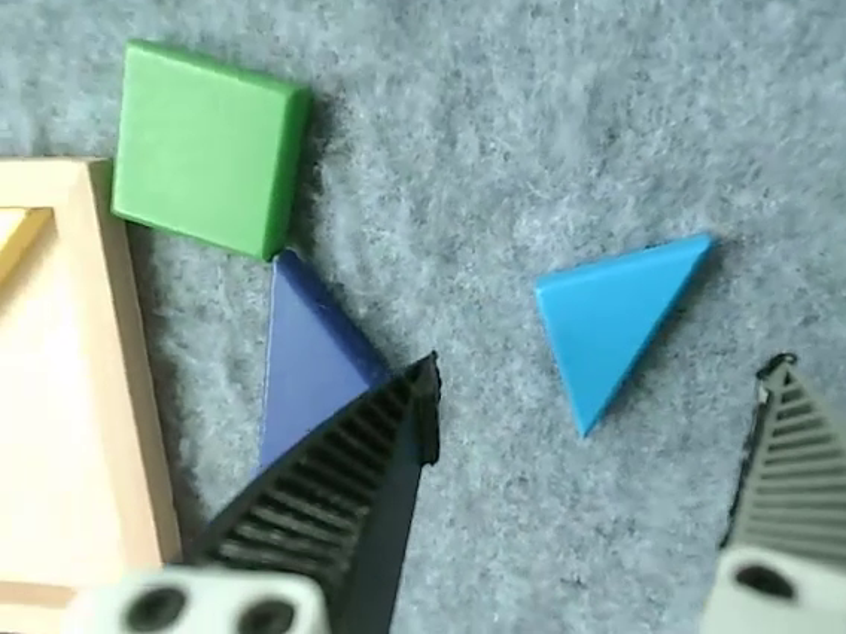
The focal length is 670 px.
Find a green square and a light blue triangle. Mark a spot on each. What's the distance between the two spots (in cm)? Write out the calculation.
Green square: pixel (210, 146), depth ≈ 12.8 cm
Light blue triangle: pixel (611, 319), depth ≈ 12.8 cm
Offset across the image ≈ 8.3 cm
Depth offset = 12.8 - 12.8 = 0.0 cm
Total distance = √(offset across the image² + depth offset²) = √(8.3² + 0.0²) = 8.3 cm
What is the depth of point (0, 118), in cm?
14.3
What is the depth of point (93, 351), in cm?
14.6
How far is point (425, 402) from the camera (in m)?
0.117
